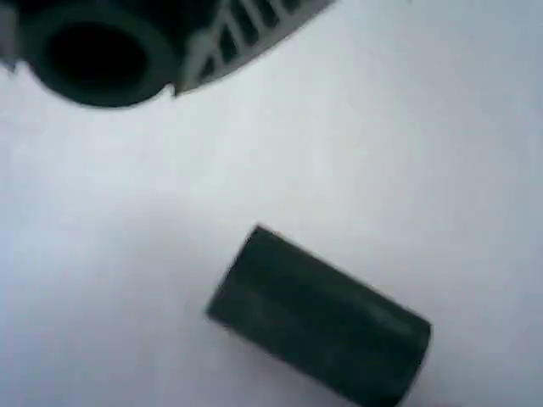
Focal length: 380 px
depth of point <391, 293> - 0.199m
